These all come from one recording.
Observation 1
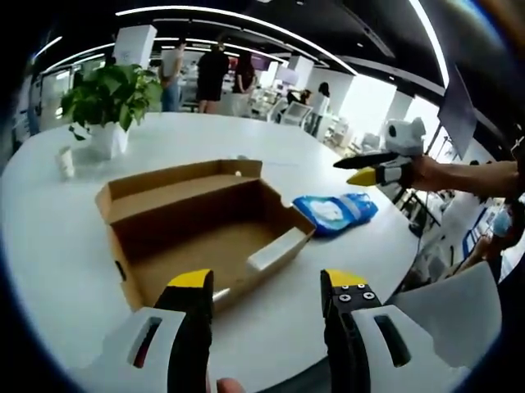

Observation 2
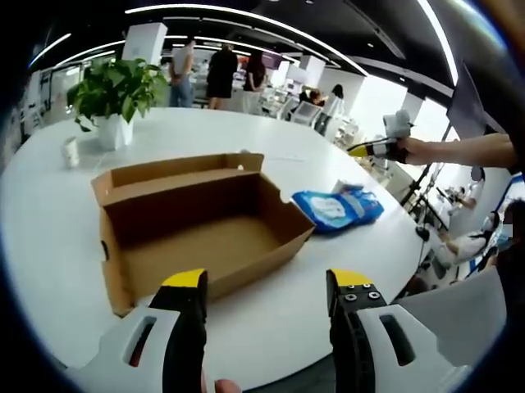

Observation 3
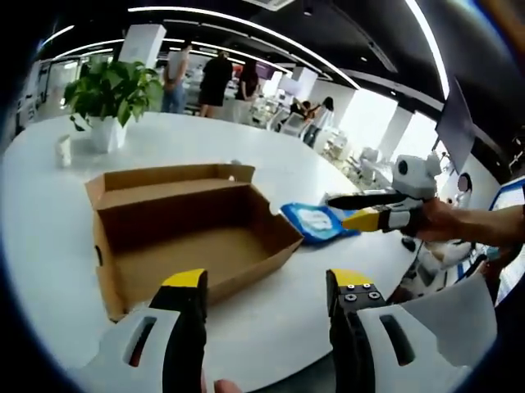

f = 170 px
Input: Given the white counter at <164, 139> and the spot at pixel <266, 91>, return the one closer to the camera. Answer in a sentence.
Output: Comparing the white counter at <164, 139> and the spot at pixel <266, 91>, the smaller distance from the camera belongs to the white counter at <164, 139>.
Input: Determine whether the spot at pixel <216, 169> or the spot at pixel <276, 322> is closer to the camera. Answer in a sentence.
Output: In the comparison between the spot at pixel <216, 169> and the spot at pixel <276, 322>, the closer to the camera is the spot at pixel <276, 322>.
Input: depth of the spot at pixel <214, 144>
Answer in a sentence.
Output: From where the picture was taken, the spot at pixel <214, 144> is about 2.2 feet away.
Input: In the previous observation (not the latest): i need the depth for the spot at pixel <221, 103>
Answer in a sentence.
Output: The spot at pixel <221, 103> lies at roughly 8.2 feet from the camera.
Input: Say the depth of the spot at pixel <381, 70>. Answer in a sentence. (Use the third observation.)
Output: The camera depth at the spot at pixel <381, 70> is 9.8 feet.
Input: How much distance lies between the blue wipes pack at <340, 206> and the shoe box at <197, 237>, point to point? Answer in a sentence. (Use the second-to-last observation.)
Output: distance from the blue wipes pack at <340, 206> to the shoe box at <197, 237> is roughly 1.2 feet
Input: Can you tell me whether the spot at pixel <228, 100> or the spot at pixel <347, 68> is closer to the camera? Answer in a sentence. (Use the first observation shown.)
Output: Of the spot at pixel <228, 100> and the spot at pixel <347, 68>, nearest the camera position is the spot at pixel <228, 100>.
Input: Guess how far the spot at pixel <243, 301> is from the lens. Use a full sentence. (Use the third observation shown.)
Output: The distance between the camera and the spot at pixel <243, 301> comes out to 0.8 feet.
